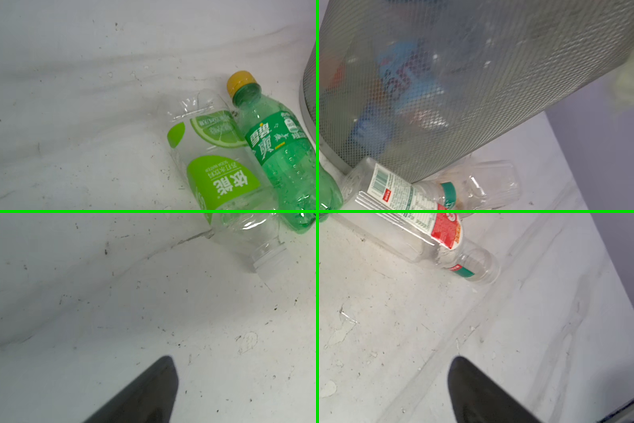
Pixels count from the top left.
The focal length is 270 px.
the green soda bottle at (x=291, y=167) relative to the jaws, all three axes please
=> 1.8 cm left; 1.8 cm up; 17.6 cm forward
